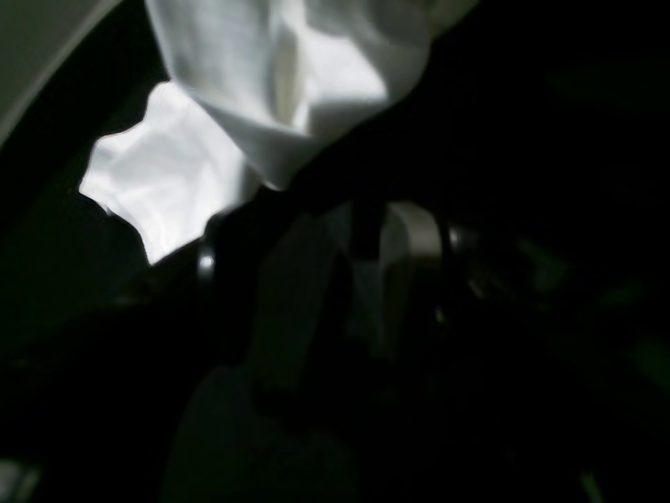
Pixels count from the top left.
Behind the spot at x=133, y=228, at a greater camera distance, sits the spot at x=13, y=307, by 2.8 inches.
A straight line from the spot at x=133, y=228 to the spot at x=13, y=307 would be 7.7 inches long.
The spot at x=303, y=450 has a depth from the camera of 7.3 inches.
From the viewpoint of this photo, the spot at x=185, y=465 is 8.7 inches away.
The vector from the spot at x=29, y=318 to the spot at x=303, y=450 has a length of 13.3 inches.
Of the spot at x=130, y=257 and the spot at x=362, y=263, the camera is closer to the spot at x=362, y=263.
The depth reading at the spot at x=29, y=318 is 14.3 inches.
